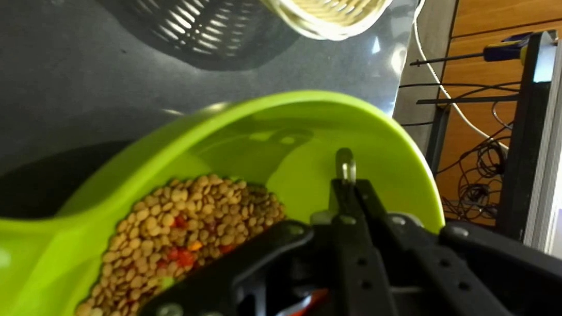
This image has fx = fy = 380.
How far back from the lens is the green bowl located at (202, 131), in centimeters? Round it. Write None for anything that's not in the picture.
11
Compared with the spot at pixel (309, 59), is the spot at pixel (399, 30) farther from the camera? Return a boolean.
true
